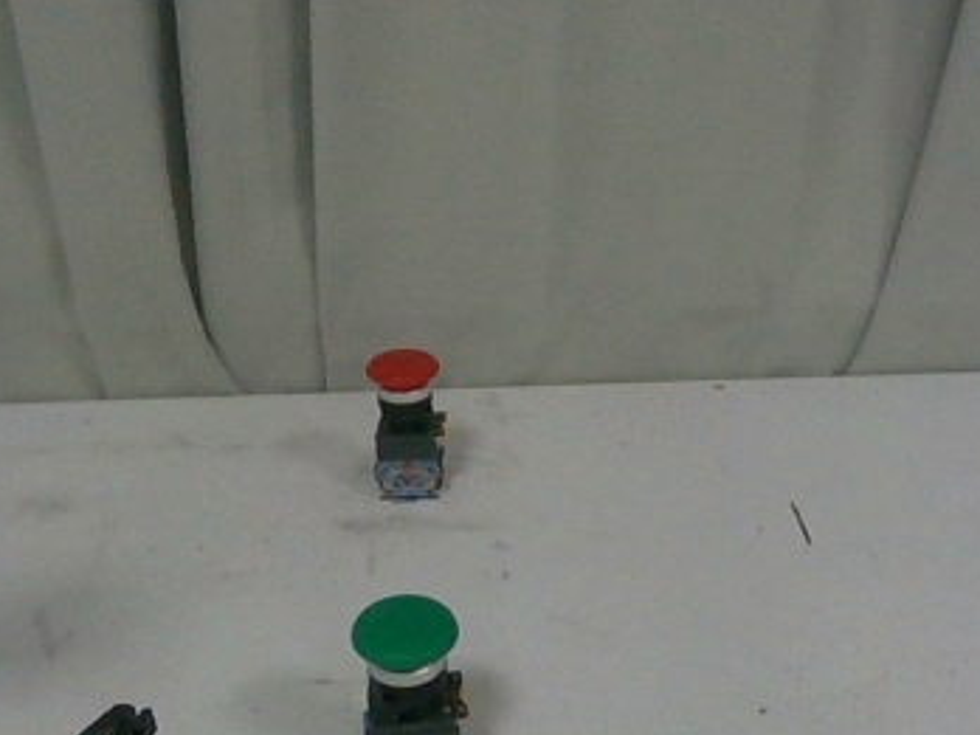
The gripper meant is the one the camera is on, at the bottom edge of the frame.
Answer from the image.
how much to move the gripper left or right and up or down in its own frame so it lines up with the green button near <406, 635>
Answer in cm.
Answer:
The alignment correction needed for the green button near <406, 635> in the gripper's frame is 3 centimetres left and 18 centimetres down.
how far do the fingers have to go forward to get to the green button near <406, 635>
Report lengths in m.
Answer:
To be level with the green button near <406, 635>, the gripper must still advance 0.23 metres.
